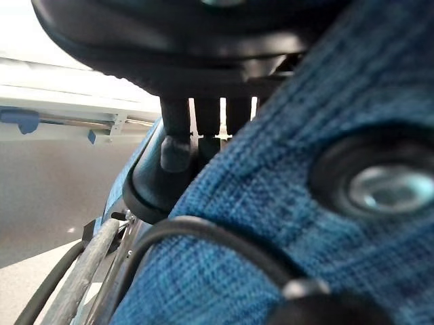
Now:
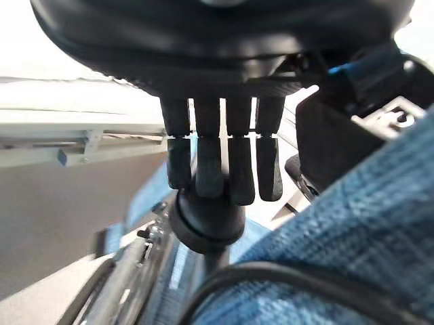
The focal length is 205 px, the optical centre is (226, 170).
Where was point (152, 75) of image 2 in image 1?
on the gripper
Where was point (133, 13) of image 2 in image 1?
on the gripper
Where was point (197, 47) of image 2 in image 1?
on the gripper
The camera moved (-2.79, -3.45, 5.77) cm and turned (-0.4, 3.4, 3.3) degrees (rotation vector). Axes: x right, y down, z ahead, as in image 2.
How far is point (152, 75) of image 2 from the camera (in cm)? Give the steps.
Same point in image 1: it moves with the camera, so can't triangulate
Depth by eye: about 6.2 cm
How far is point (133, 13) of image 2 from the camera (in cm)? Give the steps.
Same point in image 1: it moves with the camera, so can't triangulate
Depth by eye: about 4.5 cm
